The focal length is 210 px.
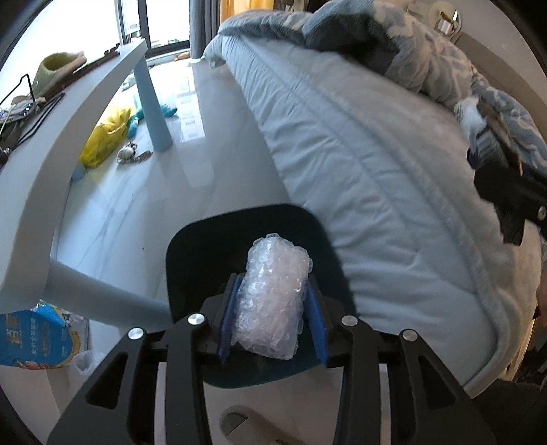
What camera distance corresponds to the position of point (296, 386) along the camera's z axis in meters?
0.40

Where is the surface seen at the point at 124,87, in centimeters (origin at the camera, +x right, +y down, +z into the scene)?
(-111.3, -105.7, 102.5)

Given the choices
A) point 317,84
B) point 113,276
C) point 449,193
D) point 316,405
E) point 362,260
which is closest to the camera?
point 449,193

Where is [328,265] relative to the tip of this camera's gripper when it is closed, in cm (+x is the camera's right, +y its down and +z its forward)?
(8.0, 2.0, 15.5)

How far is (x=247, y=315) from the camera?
0.09m

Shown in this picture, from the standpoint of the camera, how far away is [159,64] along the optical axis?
126.4 centimetres

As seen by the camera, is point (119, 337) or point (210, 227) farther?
point (119, 337)

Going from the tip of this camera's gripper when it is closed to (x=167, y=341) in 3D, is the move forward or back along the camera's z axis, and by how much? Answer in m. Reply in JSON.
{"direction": "back", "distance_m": 0.067}

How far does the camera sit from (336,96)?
0.737 feet

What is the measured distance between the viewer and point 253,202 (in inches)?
25.11

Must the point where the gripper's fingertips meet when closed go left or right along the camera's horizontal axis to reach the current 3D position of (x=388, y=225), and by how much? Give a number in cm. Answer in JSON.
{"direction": "right", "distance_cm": 11.8}

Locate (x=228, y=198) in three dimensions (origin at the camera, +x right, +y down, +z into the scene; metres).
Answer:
(-0.135, -0.088, 0.638)

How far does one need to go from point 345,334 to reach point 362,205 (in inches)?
6.96

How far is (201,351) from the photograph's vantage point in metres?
0.06

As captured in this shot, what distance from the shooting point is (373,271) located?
206 mm

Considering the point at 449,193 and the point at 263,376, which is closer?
the point at 449,193

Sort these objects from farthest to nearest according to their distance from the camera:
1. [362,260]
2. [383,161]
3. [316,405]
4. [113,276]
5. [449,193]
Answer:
[113,276], [316,405], [362,260], [383,161], [449,193]

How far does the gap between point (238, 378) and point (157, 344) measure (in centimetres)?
18.8

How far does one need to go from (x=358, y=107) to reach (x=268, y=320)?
0.24 metres

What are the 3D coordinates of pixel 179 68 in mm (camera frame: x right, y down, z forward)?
(-727, -1245, 1182)

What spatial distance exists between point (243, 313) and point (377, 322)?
17.8 centimetres

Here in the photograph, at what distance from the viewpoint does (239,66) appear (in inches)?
22.98

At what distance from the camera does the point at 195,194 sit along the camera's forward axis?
0.64 m

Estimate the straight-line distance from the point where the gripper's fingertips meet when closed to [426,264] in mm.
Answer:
145

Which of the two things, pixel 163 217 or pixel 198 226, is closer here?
pixel 198 226

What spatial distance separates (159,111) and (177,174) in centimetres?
25.7

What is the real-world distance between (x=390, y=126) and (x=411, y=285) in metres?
0.16
